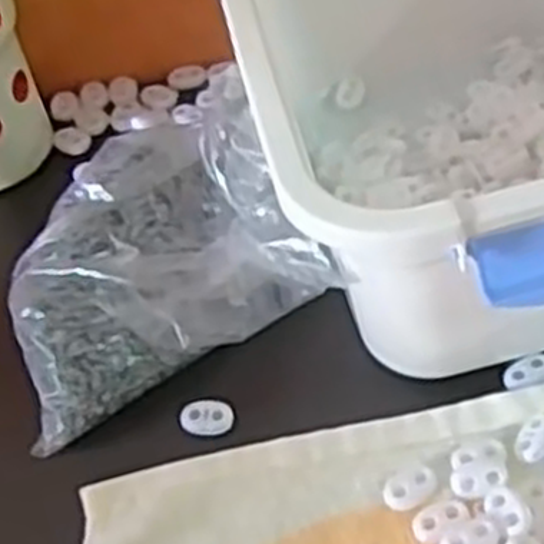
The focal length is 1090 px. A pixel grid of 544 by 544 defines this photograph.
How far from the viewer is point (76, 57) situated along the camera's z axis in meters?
0.666

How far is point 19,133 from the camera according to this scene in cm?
59.2

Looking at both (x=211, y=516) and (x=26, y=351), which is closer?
(x=211, y=516)

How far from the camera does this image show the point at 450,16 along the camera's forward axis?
585mm

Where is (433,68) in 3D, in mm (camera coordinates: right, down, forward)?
(89, -113, 601)

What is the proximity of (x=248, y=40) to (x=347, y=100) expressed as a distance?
0.500ft

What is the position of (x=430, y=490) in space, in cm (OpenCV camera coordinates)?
(6.3, 8.6, 42.5)

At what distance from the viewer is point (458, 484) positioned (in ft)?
1.380

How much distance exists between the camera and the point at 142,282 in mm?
481

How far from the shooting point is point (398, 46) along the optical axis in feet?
1.949

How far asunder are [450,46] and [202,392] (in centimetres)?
24.2

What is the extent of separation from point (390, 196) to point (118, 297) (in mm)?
136

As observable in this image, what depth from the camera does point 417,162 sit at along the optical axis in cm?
54.5

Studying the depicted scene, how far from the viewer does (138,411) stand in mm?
497

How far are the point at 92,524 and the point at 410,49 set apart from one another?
0.308 meters

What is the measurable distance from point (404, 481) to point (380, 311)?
0.234 feet

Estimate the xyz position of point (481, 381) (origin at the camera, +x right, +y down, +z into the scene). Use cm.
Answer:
(8.9, 4.7, 45.8)

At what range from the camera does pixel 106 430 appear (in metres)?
0.494

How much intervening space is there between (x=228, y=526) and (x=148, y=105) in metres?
0.279
